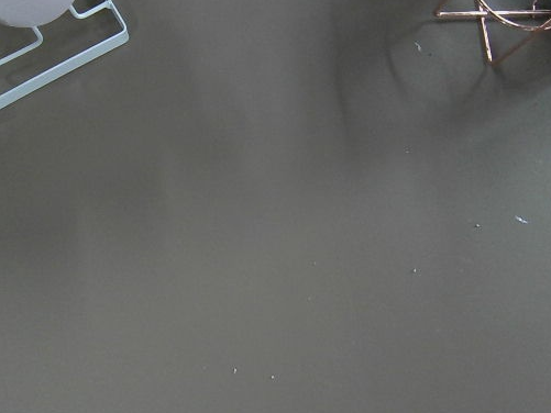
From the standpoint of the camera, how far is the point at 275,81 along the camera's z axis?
39.6 cm

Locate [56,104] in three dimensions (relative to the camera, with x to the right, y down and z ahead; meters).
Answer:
(-0.161, -0.075, 0.369)

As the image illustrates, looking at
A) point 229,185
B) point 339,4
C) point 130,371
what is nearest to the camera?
point 130,371

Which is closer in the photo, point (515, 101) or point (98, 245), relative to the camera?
point (98, 245)

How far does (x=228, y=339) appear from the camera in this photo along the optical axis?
358 millimetres

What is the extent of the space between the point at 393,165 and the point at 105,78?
22.7 cm

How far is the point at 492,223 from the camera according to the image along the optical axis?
0.402 meters

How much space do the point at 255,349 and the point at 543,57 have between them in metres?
0.331

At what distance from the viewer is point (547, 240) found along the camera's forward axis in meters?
0.406

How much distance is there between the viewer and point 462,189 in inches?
15.87

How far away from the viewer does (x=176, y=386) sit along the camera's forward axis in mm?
348

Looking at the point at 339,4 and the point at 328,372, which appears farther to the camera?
the point at 339,4

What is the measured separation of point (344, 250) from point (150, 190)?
0.491ft

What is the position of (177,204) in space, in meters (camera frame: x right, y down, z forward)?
(-0.071, -0.001, 0.369)

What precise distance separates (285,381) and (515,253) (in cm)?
20.1

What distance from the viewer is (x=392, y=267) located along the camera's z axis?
38.4 cm

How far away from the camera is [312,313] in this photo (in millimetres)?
370

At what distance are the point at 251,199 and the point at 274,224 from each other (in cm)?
2.5

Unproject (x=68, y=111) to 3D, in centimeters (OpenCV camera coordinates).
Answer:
(-15.2, -7.0, 37.0)

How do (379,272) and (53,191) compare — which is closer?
(53,191)

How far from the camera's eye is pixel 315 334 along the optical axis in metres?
0.368

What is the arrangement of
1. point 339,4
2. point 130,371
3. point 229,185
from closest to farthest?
point 130,371, point 229,185, point 339,4

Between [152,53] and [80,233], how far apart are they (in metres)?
0.146
